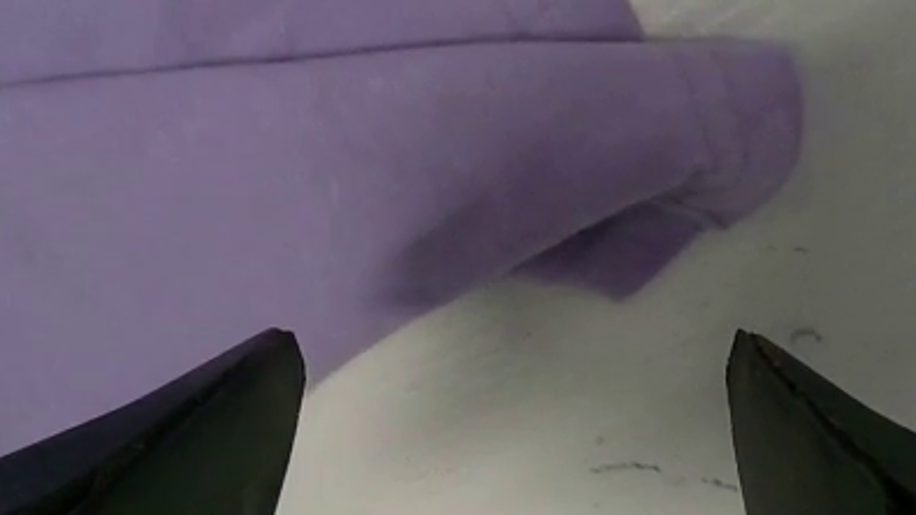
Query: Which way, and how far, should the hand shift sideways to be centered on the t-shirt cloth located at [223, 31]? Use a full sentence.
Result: The off-center distance of the t-shirt cloth located at [223, 31] from the gripper centerline is 0.056 meters to the left.
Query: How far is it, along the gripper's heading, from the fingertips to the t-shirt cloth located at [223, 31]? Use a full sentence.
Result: Depth-wise, along the approach, the t-shirt cloth located at [223, 31] lies in front of the fingers by 0.058 meters.
